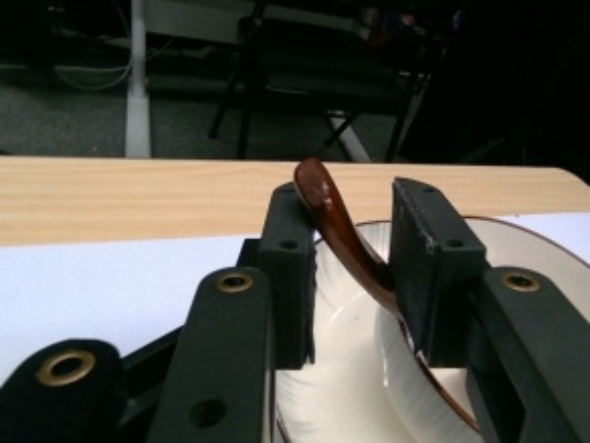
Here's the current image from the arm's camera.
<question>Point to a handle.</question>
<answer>332,215</answer>
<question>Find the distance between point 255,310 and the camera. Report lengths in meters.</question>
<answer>0.066 m</answer>
